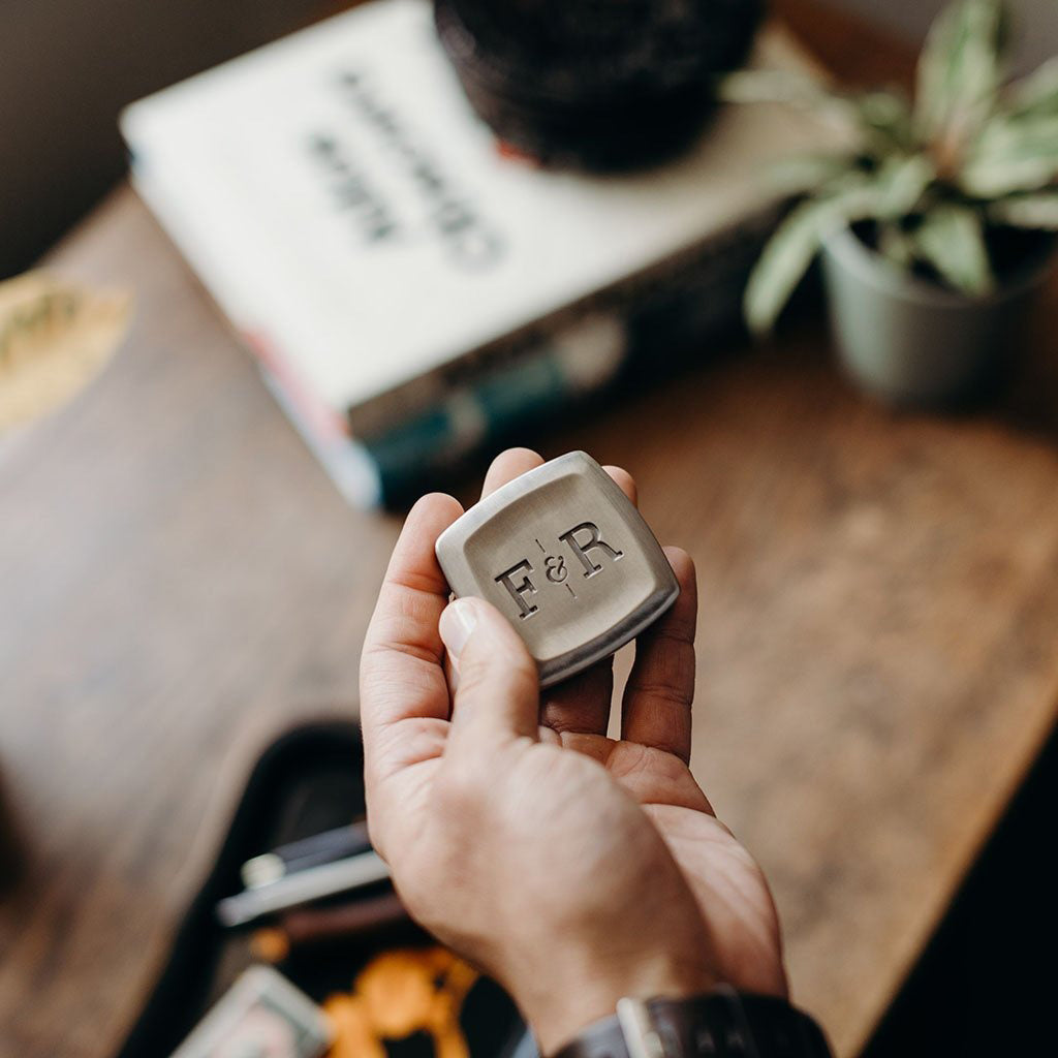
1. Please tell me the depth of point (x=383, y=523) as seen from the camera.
27.6 inches
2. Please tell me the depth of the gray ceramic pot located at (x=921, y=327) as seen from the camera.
26.3 inches
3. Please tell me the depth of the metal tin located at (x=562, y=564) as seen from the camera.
20.3 inches
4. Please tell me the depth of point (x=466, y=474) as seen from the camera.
27.8 inches
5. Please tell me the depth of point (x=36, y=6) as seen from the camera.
38.1 inches
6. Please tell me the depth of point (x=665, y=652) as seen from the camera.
20.9 inches
